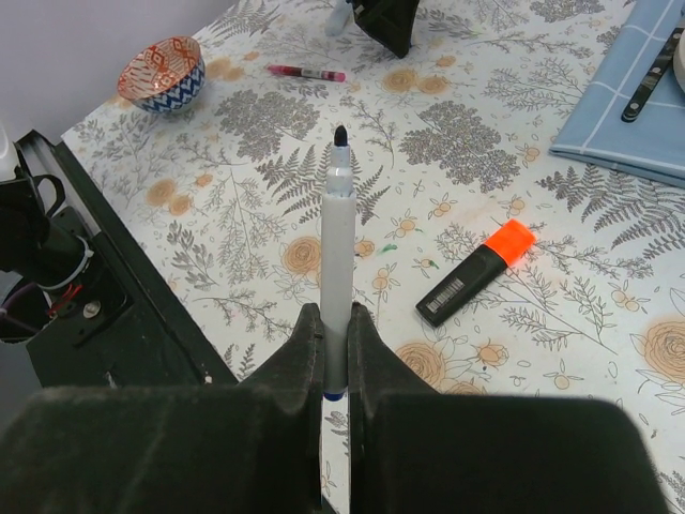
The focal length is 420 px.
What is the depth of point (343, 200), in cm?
10.7
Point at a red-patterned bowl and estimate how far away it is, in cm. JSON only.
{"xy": [157, 70], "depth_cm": 56.4}
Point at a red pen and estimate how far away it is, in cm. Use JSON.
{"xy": [279, 70], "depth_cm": 53.8}
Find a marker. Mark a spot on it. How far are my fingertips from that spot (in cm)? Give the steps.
Where the fingertips would meet: pixel (338, 316), depth ≈ 14.9 cm
Marker: pixel (505, 246), depth ≈ 32.3 cm
Forward = object depth − fingertip depth = 32.3 − 14.9 = 17.4 cm
Right of the fingertips ≈ 12.7 cm
Down from the fingertips ≈ -3.1 cm
Total distance = √(forward² + right² + down²) = √(17.4² + 12.7² + (-3.1)²) = 21.8 cm
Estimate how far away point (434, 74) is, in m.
0.462
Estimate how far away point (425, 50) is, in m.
0.486
